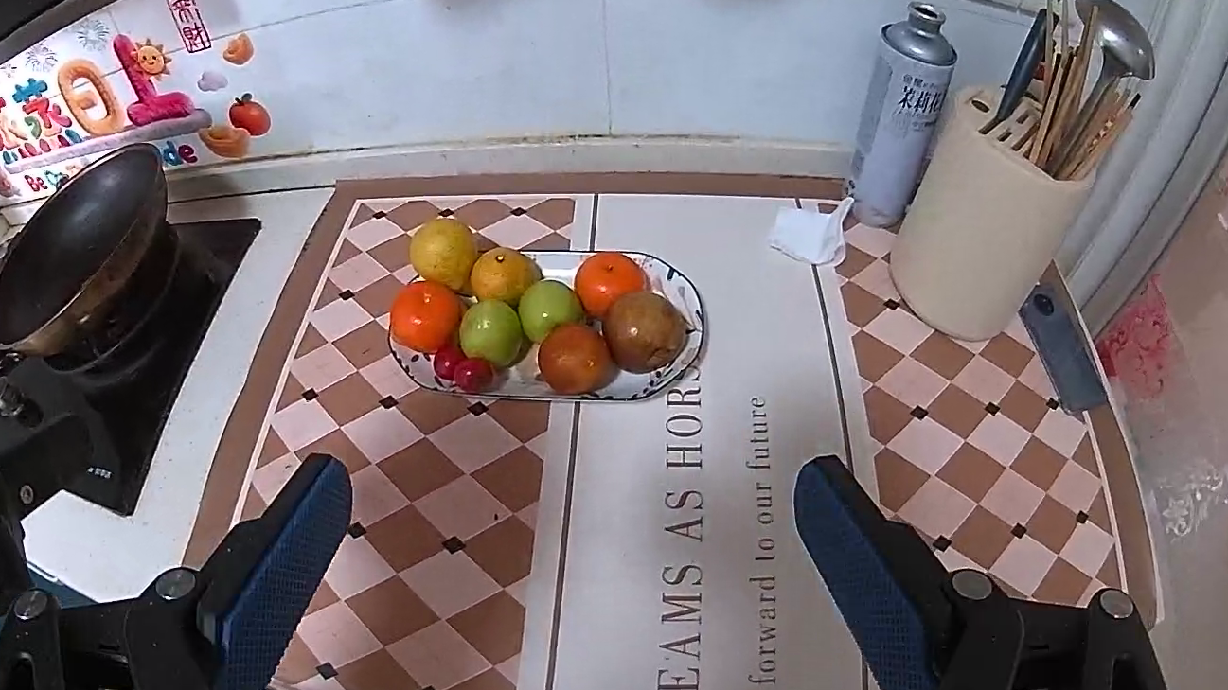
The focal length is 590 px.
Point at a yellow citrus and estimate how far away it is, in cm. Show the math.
Location: (442, 247)
Edges: (411, 239), (474, 262)
Span in the image = sqrt((474 - 411)^2 + (262 - 239)^2) = 67 px
True span ≈ 6.0 cm
Distance from the camera = focal length * true span / span in the image = 590 * 6.0 / 67 = 52.8 cm
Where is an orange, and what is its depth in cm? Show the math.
Location: (425, 314)
Edges: (412, 351), (435, 283)
Span in the image = sqrt((435 - 412)^2 + (351 - 283)^2) = 72 px
True span ≈ 6.0 cm
Distance from the camera = focal length * true span / span in the image = 590 * 6.0 / 72 = 49.2 cm
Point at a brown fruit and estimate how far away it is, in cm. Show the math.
Location: (643, 331)
Edges: (607, 347), (681, 313)
Span in the image = sqrt((681 - 607)^2 + (347 - 313)^2) = 81 px
True span ≈ 6.2 cm
Distance from the camera = focal length * true span / span in the image = 590 * 6.2 / 81 = 45.2 cm
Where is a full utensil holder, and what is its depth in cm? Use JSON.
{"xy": [981, 260], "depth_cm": 40.3}
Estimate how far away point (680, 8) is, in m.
0.497
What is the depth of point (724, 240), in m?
0.573
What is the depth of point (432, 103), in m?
0.606
